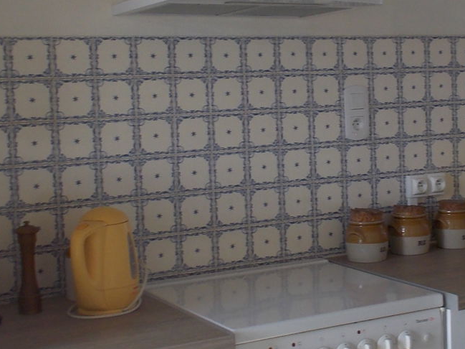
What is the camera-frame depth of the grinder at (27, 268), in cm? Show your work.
Edge pixels: (27, 221), (29, 315)
True span across the line of sight ≈ 23.2 cm
Span in pixels = √((29 - 27)² + (315 - 221)²) = 94 px
Focal length ≈ 960 px
Depth = focal length × true span / span in pixels = 960 × 23.2 / 94 = 236.9 cm
